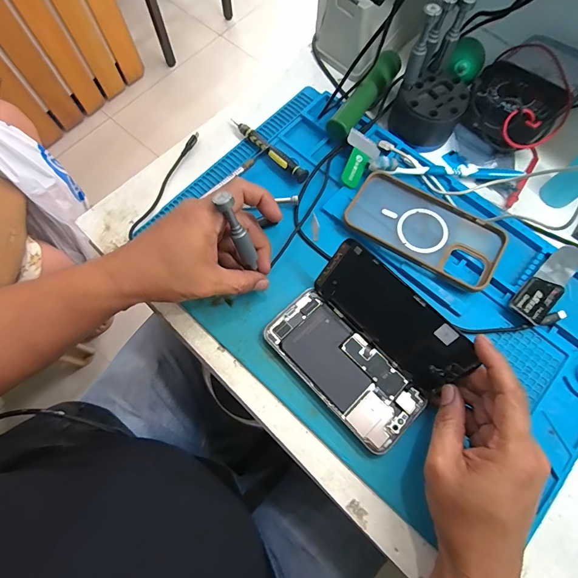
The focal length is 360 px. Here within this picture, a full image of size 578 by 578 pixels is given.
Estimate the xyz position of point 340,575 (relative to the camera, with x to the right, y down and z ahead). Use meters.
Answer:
(0.064, 0.360, 0.445)

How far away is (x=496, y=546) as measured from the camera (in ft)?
0.77

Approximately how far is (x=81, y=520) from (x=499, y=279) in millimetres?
443

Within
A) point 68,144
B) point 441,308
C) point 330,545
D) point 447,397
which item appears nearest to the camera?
point 447,397

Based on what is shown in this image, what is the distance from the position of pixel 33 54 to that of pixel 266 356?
141.6 cm

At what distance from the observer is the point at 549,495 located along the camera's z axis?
0.32m

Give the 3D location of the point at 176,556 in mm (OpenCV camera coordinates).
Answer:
(-93, 221, 294)

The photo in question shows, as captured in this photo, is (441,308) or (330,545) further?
(330,545)

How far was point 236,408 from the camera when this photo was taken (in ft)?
1.37

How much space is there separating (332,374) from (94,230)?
0.32 m

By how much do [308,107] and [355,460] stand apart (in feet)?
1.35

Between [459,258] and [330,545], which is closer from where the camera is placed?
[459,258]

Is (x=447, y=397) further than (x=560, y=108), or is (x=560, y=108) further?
(x=560, y=108)

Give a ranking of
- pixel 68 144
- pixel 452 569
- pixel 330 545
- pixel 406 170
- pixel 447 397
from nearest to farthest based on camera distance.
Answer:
1. pixel 452 569
2. pixel 447 397
3. pixel 406 170
4. pixel 330 545
5. pixel 68 144

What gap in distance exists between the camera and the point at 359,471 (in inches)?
12.86

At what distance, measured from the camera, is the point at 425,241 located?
38.6 centimetres

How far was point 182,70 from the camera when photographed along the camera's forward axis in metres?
1.47

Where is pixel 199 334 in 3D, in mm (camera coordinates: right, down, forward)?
(-93, 48, 369)

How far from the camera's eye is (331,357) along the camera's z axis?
0.35 meters

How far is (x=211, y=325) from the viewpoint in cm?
36.8

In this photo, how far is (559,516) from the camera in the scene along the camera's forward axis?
317 millimetres

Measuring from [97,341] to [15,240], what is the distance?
579mm

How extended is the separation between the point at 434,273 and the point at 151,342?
424mm
